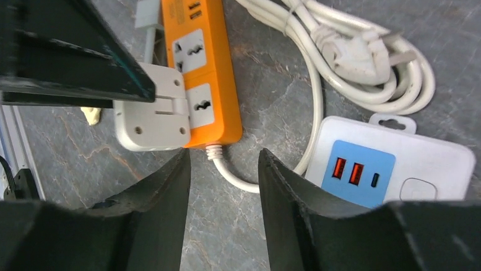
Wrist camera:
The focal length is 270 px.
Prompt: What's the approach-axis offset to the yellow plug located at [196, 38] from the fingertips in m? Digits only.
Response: 0.119

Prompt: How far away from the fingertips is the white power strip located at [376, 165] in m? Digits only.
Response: 0.088

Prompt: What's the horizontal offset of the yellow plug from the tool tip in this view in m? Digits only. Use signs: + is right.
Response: -0.025

